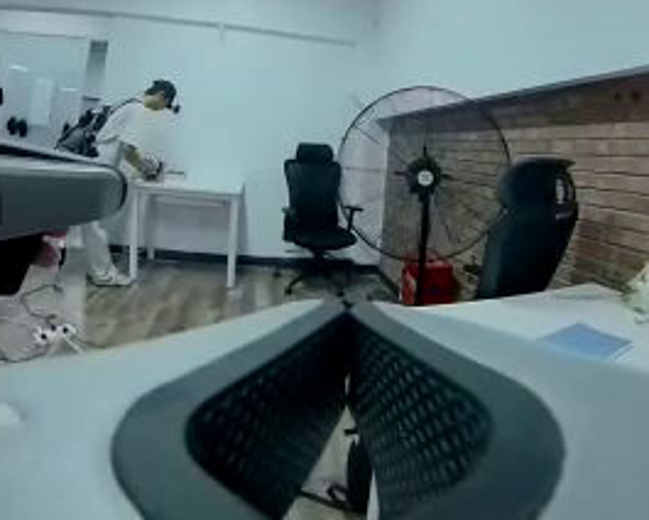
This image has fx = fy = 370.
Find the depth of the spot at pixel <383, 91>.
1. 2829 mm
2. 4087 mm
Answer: 1
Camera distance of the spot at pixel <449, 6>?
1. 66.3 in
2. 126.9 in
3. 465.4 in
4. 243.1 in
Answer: 1
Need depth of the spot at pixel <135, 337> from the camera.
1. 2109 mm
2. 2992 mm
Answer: 1
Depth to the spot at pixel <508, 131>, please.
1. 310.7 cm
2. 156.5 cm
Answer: 2
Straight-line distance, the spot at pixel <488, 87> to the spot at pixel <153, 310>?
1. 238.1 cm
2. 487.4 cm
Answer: 1
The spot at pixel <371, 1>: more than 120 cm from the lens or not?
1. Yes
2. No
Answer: 1
